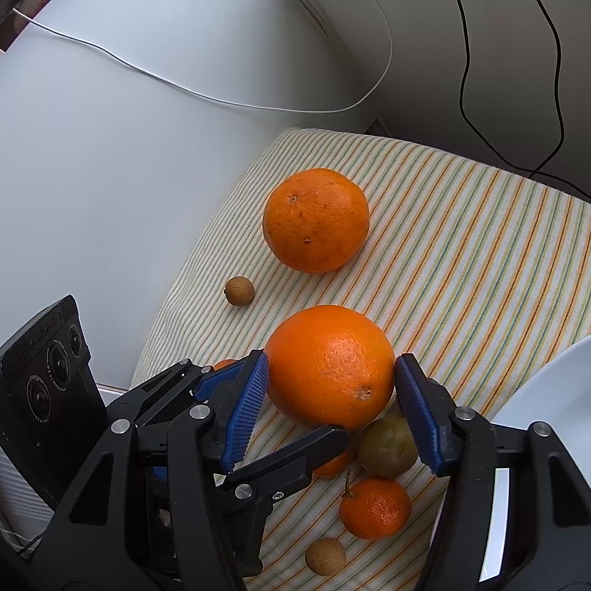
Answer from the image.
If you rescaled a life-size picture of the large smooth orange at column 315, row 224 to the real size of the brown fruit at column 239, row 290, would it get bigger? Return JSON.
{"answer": "no"}
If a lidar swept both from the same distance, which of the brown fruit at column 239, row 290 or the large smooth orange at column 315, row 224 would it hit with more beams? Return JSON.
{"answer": "the large smooth orange"}
